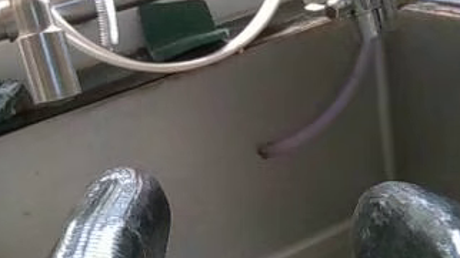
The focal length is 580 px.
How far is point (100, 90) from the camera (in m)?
0.457
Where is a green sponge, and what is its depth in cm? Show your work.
Pixel: (179, 27)
Endpoints: (145, 35), (213, 20)
Span in pixels = sqrt((213 - 145)^2 + (35 - 20)^2) = 70 px
Real span: about 6.2 cm
Depth = focal length * real span / span in pixels = 580 * 6.2 / 70 = 51.4 cm
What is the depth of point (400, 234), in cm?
8.3
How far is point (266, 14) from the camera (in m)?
0.495
